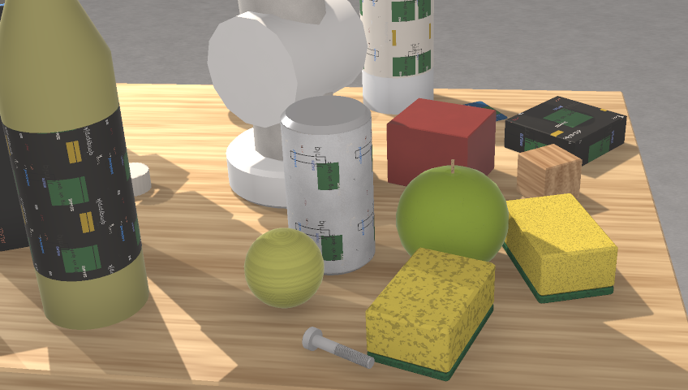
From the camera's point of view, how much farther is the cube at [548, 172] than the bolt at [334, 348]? 16.2 centimetres.
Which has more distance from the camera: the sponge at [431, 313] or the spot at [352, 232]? The spot at [352, 232].
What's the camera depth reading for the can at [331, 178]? 67.4 centimetres.
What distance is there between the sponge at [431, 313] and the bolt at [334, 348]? 6.9 centimetres.
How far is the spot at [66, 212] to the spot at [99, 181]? 3.0 centimetres.
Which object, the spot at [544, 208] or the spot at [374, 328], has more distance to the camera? The spot at [544, 208].
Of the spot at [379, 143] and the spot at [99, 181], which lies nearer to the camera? The spot at [99, 181].
